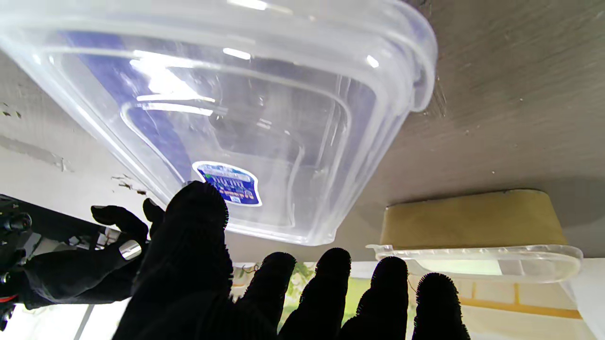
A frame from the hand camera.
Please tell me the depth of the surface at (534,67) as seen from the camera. About 0.129 m
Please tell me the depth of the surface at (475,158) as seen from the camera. About 0.200 m
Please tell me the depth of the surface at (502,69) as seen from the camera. About 0.134 m
